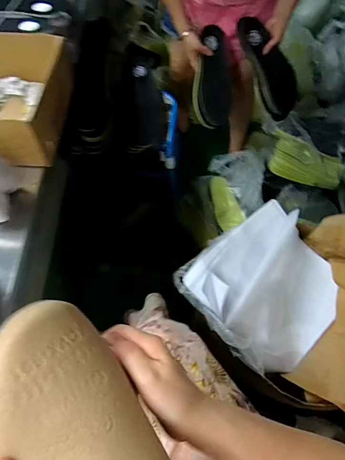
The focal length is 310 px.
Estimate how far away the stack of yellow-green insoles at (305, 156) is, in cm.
121.8
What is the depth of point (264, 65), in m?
0.95
